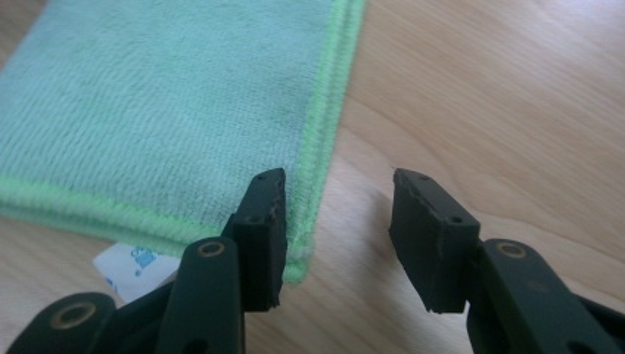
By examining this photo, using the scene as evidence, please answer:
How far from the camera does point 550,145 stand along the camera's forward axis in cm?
12.6

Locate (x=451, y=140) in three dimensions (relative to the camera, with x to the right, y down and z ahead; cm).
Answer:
(5.5, -1.4, 12.5)

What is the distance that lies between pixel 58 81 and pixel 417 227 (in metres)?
0.127

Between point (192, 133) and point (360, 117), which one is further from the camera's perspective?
point (360, 117)

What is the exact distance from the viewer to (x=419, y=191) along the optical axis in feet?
0.264

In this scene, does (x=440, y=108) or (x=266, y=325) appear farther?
(x=440, y=108)

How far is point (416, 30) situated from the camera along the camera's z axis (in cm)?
14.3

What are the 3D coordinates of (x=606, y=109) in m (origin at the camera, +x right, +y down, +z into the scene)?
(0.121, -0.028, 0.131)

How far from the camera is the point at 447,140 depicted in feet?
0.410

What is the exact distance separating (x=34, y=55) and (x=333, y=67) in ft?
0.400

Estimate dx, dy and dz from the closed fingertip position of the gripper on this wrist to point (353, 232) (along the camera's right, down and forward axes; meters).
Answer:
(0.006, 0.013, 0.001)

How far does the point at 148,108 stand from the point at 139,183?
2.8 centimetres

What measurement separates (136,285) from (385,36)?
0.454 ft

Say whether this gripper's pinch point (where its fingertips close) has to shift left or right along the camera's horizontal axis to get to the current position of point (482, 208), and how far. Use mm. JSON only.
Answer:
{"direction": "right", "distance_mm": 54}

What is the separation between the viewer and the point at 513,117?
0.129m

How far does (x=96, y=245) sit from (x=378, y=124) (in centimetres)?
11.1

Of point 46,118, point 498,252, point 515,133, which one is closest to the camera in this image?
point 498,252

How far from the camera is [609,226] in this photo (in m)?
0.116

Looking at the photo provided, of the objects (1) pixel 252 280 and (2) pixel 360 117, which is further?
(2) pixel 360 117

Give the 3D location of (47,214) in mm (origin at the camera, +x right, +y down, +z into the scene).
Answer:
(-92, 13, 111)

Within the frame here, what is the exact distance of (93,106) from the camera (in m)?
0.107

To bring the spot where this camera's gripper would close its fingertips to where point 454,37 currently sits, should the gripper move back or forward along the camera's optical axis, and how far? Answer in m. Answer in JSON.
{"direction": "forward", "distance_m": 0.029}

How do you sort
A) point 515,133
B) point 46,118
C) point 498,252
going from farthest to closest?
1. point 515,133
2. point 46,118
3. point 498,252

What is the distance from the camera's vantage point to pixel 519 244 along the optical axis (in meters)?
0.067

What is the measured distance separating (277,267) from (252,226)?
1.5cm

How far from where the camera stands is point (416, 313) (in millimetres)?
105

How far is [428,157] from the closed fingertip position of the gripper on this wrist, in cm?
4.0
